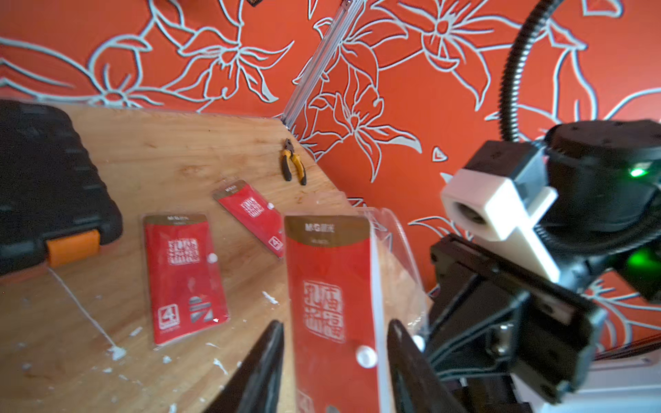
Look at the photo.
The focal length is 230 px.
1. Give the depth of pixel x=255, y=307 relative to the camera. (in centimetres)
33.8 centimetres
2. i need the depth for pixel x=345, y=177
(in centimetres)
76.5 centimetres
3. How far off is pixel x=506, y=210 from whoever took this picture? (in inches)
4.7 inches
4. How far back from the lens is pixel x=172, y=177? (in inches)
15.3 inches
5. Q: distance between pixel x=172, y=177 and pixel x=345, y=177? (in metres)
0.488 metres
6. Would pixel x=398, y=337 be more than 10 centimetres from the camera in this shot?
No
